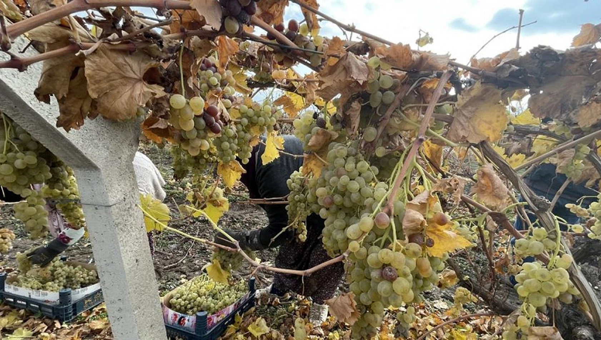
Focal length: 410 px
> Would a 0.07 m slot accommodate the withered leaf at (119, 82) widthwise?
nope
